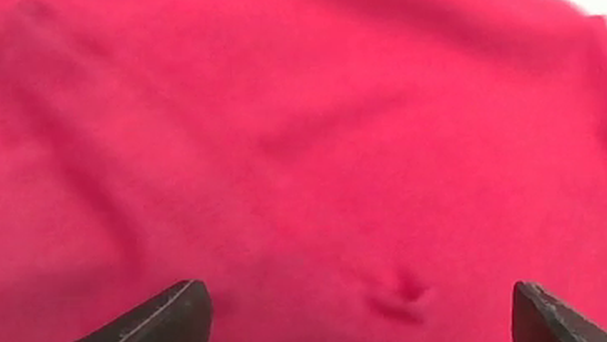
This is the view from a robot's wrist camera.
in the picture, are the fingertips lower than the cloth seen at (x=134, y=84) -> Yes.
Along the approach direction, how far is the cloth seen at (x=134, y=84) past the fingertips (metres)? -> About 0.073 m.
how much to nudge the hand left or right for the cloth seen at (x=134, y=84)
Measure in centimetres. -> 6.9 cm left.
